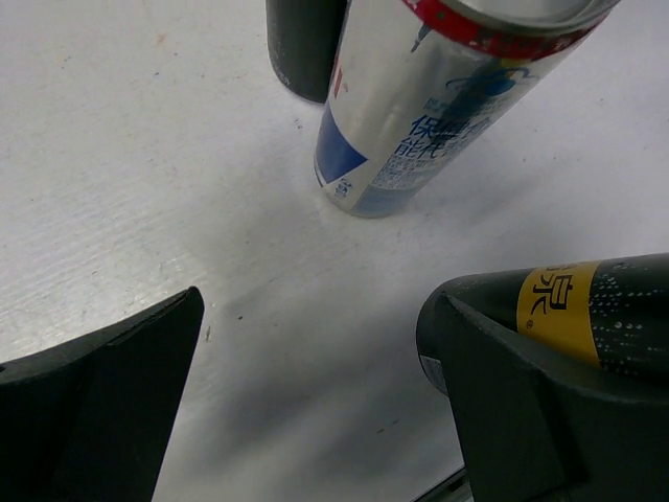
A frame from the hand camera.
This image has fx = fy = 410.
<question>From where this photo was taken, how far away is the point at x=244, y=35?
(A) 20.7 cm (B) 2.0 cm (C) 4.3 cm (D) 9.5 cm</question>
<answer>(A) 20.7 cm</answer>
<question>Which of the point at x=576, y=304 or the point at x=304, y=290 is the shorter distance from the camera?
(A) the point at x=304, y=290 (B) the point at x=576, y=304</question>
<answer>(B) the point at x=576, y=304</answer>
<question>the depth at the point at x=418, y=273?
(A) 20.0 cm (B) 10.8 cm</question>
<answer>(A) 20.0 cm</answer>
